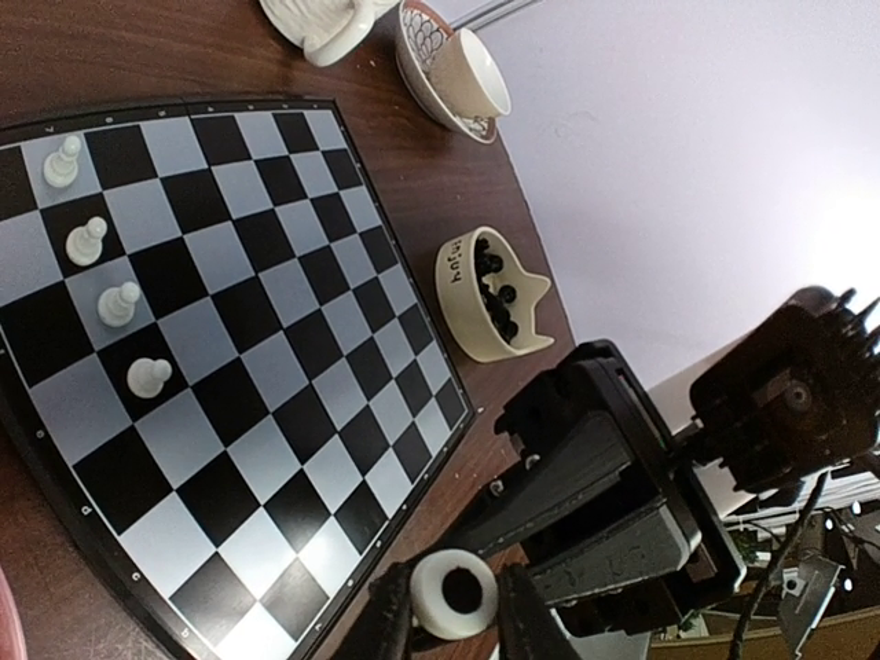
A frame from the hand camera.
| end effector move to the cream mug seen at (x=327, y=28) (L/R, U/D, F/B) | 9.9 cm left / 18.6 cm up / 29.5 cm forward. |
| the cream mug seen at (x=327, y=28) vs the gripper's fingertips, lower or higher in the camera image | Higher. |
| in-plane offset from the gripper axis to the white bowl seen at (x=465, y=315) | 0.6 cm right / 5.4 cm down. |
